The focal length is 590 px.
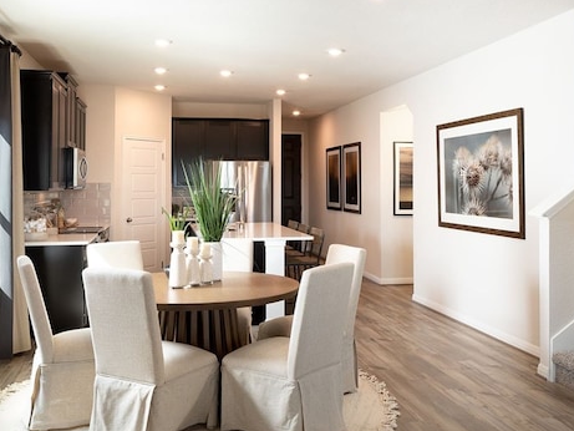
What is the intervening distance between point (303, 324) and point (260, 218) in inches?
230

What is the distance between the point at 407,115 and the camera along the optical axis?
7961mm

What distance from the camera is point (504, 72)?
16.4ft

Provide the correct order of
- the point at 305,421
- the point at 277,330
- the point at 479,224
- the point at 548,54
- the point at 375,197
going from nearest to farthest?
the point at 305,421 → the point at 277,330 → the point at 548,54 → the point at 479,224 → the point at 375,197

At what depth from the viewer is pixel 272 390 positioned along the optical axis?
9.57 ft

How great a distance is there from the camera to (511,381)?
4.01 metres

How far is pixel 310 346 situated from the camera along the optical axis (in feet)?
9.52

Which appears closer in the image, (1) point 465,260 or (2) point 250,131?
(1) point 465,260

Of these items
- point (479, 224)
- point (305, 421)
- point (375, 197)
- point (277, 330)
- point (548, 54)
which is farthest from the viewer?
point (375, 197)

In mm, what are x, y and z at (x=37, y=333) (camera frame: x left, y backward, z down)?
(1302, -3105, 615)

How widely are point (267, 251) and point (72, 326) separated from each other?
6.01 ft

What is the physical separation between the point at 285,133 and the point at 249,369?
28.3 feet

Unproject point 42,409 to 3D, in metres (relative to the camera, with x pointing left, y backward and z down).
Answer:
(1.30, -3.16, 1.03)

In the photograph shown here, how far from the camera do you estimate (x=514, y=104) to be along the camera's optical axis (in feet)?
16.0

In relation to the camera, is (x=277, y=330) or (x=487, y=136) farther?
(x=487, y=136)

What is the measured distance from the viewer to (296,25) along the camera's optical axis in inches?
180

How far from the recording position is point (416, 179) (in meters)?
6.69

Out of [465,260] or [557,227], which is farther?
[465,260]

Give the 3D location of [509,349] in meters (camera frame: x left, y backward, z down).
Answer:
(-1.82, -4.82, 1.09)

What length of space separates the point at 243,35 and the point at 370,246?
4.27 m

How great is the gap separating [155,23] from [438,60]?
2792mm

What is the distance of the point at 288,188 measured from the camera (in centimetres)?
1131

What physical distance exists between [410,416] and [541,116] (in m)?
2.56
